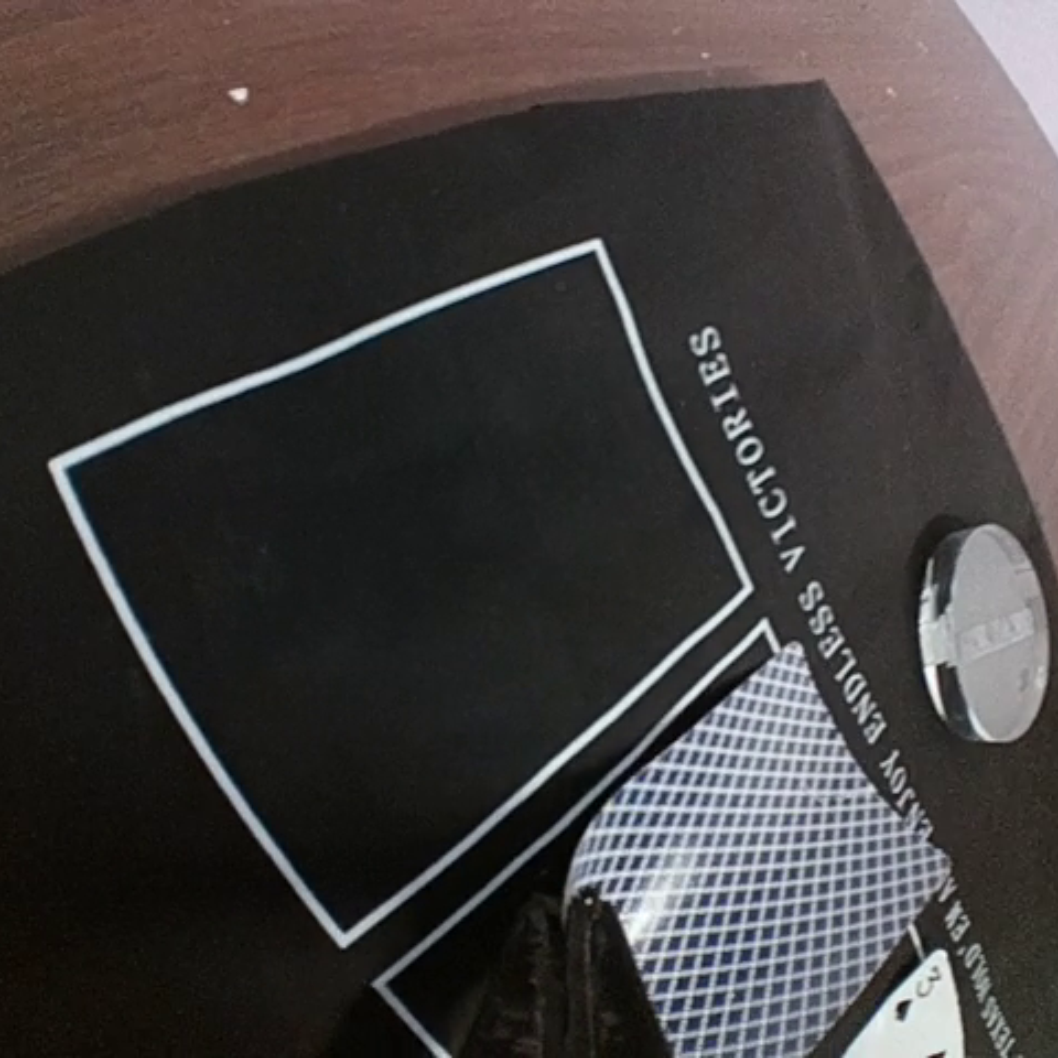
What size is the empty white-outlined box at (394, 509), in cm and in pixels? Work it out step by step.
Physical size ≈ 6.8 cm
Edges: (321, 358), (528, 787)
Size in pixels = √((528 − 321)² + (787 − 358)²) = 476 px
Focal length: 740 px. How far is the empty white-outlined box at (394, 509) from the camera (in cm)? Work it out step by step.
Depth = focal length × physical size ÷ size in pixels = 740 × 6.8 ÷ 476 = 10.6 cm
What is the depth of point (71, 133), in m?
0.090
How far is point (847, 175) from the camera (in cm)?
18.3
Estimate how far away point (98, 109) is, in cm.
9.3
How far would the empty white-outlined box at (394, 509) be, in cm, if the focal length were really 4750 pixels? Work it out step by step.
Depth = focal length × physical size ÷ size in pixels = 4750 × 6.8 ÷ 476 = 67.9 cm
